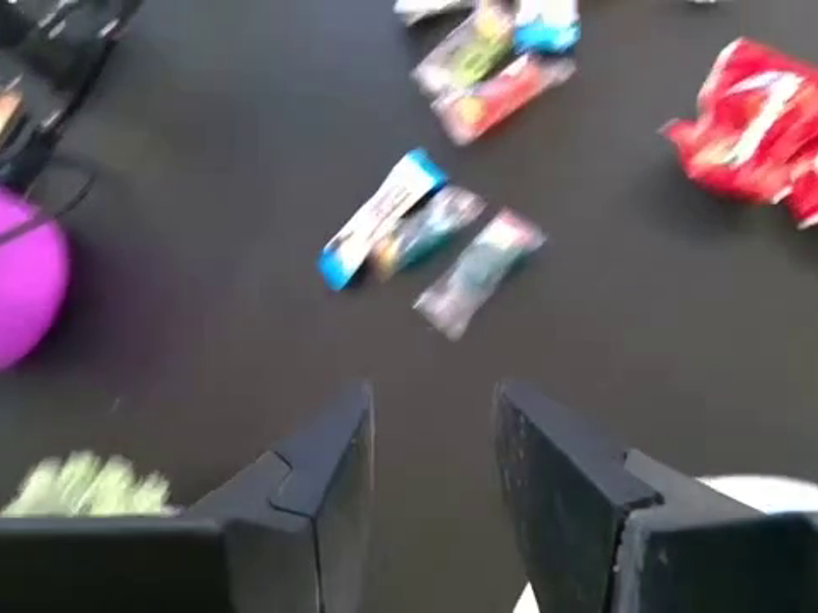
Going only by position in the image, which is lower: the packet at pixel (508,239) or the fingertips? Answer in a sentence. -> The fingertips are lower in the image.
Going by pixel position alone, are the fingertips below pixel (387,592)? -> No.
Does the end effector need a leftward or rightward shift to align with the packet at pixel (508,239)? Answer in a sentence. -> The side of the gripper that the packet at pixel (508,239) is on is the right.
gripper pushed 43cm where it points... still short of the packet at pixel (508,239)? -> no
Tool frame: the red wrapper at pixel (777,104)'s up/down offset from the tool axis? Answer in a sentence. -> The vertical component of the red wrapper at pixel (777,104)'s offset from the gripper axis, in the wrist image, is 5.5cm up.
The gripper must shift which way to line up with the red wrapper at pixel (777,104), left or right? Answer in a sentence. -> The side of the gripper that the red wrapper at pixel (777,104) is on is the right.
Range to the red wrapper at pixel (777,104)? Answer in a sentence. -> The camera sees the red wrapper at pixel (777,104) at a depth of 25.8cm.
